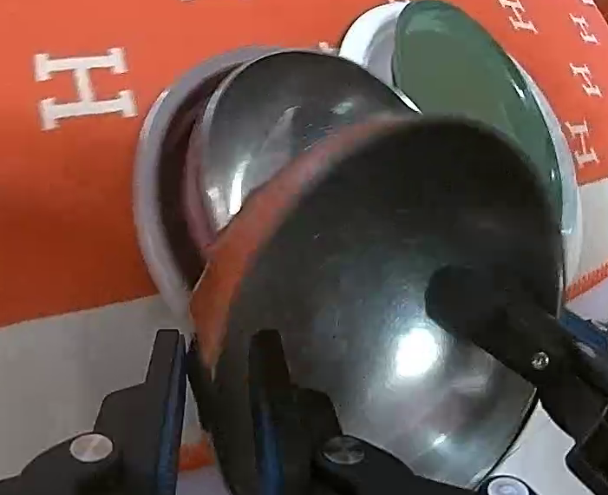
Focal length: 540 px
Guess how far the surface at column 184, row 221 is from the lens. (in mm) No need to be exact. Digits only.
180

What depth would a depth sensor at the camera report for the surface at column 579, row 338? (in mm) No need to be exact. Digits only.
147

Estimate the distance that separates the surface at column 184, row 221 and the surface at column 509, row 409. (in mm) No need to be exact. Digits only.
124

